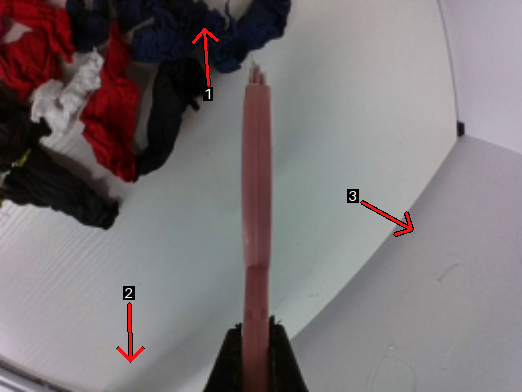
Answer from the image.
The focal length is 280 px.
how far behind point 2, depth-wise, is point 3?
around 17.8 centimetres

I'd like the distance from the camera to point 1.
around 15.5 centimetres

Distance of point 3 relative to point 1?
around 42.7 centimetres

